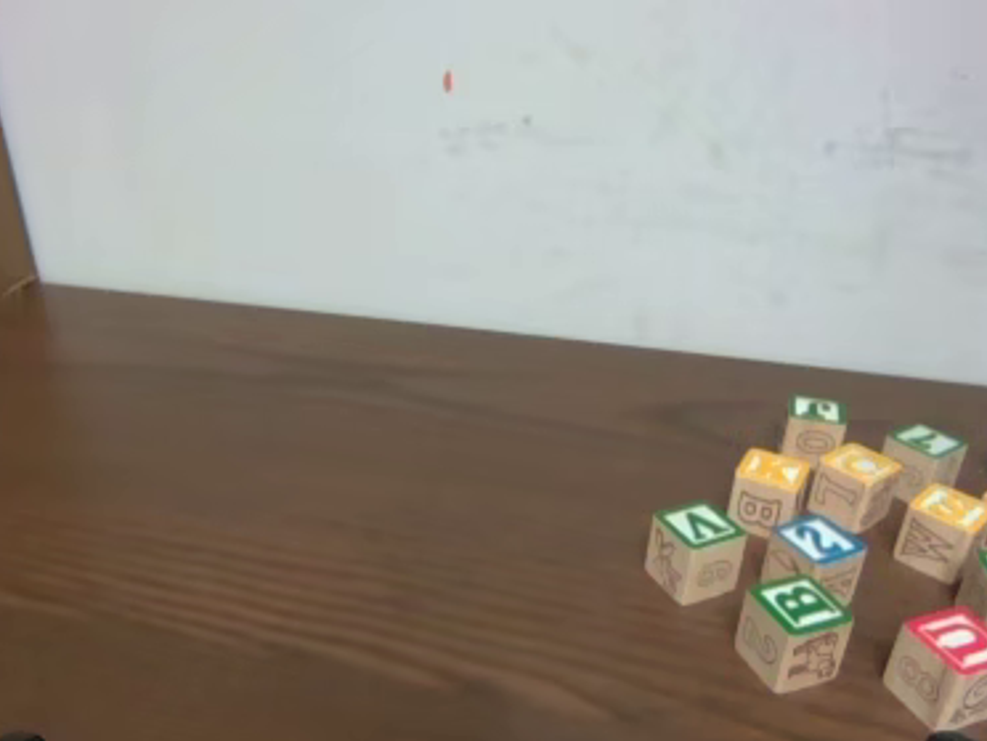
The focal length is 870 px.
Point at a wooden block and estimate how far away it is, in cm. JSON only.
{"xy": [696, 545], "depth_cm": 35.9}
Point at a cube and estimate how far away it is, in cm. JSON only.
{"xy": [797, 622], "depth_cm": 31.9}
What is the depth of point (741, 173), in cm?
54.3
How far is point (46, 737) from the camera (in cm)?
30.5
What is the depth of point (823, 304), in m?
0.570
